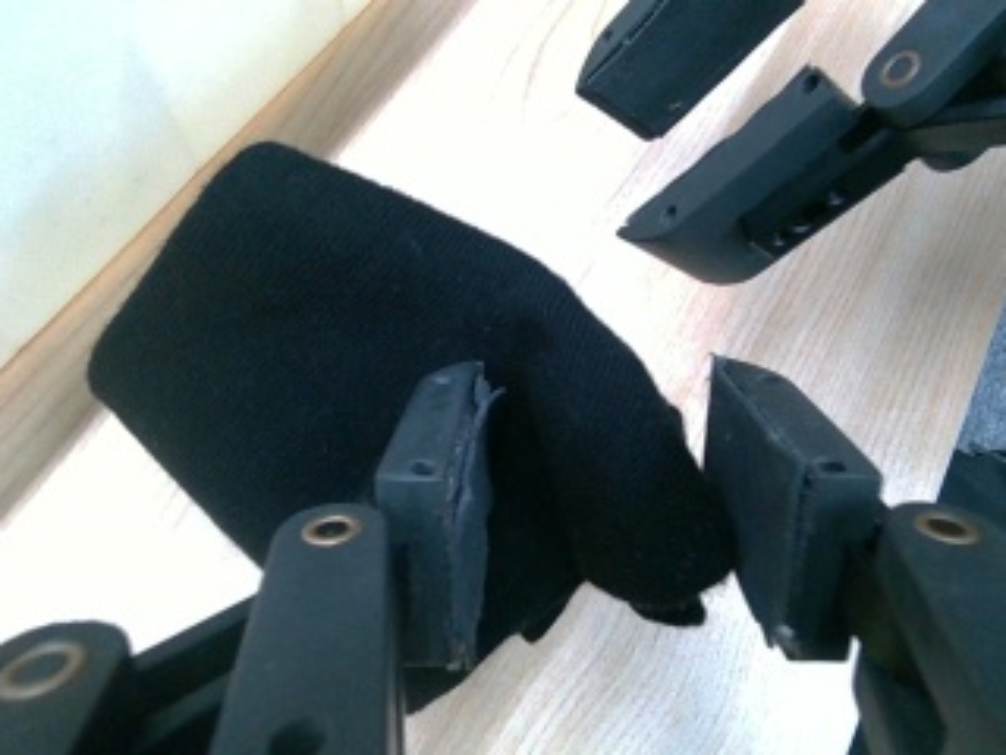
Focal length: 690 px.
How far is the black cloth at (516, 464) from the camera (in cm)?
9.5
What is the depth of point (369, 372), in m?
0.099
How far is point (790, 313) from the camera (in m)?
0.173
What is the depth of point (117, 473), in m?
0.146
